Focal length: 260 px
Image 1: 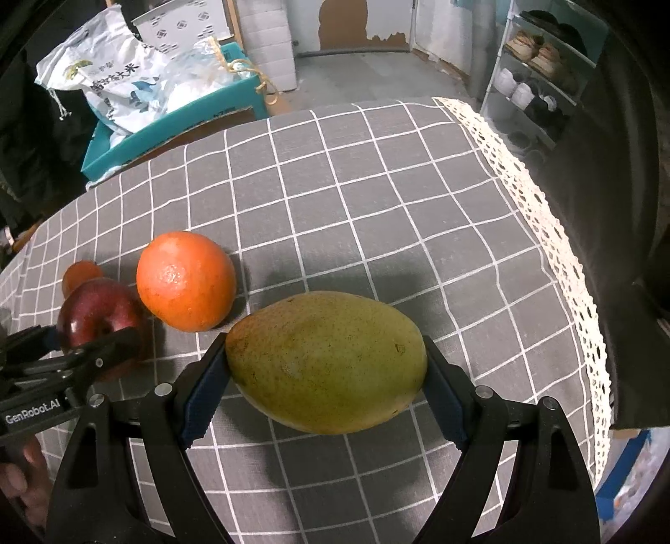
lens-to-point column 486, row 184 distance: 16.4cm
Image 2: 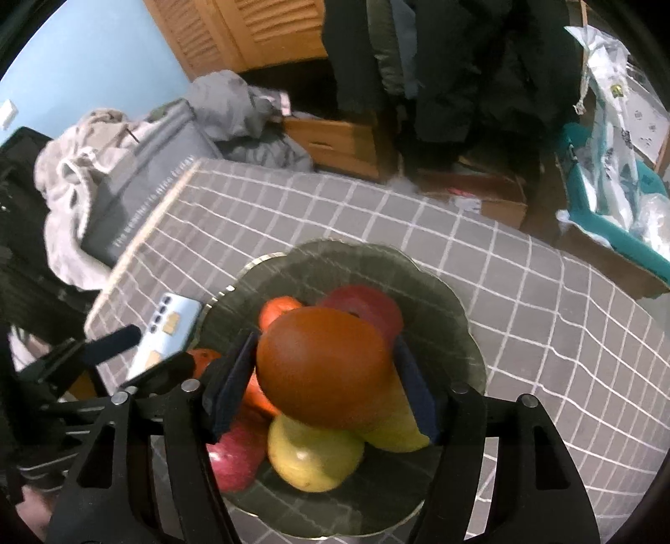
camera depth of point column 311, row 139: 75.0cm
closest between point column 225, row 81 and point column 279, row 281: point column 279, row 281
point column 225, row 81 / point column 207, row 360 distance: 70.5cm
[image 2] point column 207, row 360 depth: 18.7cm
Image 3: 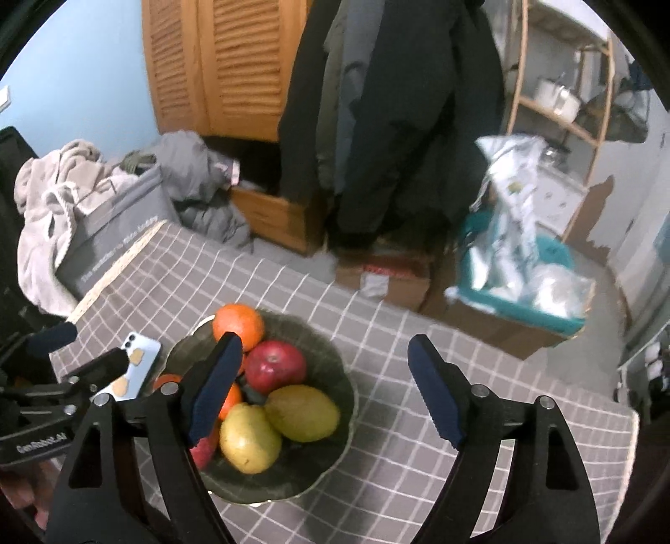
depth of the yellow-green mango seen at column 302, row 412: 21.8cm
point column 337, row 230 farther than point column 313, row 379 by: 53.1cm
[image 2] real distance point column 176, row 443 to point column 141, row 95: 112.4cm
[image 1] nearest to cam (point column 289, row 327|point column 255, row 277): point column 289, row 327
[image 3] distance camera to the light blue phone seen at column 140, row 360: 30.2cm
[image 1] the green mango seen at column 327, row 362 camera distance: 8.0cm
